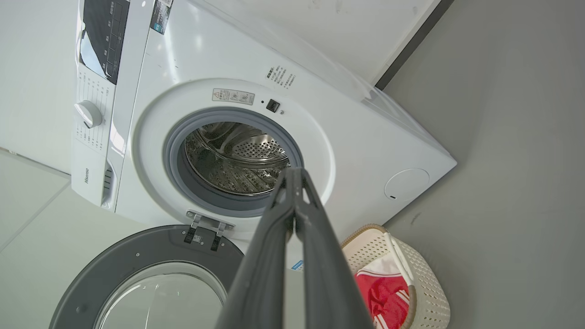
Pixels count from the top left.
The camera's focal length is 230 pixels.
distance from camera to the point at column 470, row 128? Approx. 22.4 in.
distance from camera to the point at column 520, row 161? Approx. 17.3 in.
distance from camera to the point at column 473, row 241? Approx. 18.2 in.
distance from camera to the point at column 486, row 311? Approx. 15.4 in.
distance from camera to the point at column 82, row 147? Approx. 20.0 in.
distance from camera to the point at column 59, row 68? Approx. 32.3 in.
